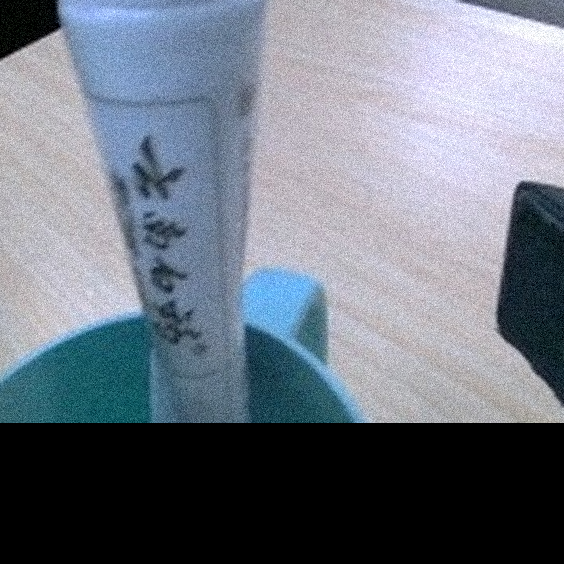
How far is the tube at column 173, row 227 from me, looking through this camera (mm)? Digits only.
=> 92
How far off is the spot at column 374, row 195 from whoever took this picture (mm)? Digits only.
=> 317
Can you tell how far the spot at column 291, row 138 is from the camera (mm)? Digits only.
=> 355
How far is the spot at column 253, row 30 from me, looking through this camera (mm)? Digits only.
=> 85
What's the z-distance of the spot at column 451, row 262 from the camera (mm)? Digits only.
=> 284
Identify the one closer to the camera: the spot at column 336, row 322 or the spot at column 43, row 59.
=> spot at column 336, row 322
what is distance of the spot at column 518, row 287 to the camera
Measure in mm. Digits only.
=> 102
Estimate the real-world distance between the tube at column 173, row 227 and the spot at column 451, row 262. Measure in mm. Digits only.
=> 208
